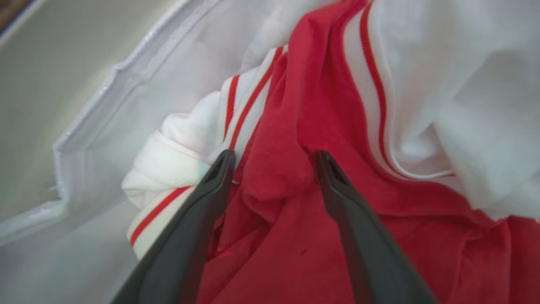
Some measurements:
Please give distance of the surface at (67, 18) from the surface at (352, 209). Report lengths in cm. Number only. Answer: 29
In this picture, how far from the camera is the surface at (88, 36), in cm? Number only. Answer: 19
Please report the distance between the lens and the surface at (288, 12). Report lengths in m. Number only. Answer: 0.11
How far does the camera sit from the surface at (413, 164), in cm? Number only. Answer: 9
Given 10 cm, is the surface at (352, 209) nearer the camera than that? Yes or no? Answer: yes
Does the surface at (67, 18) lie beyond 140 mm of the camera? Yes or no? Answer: yes
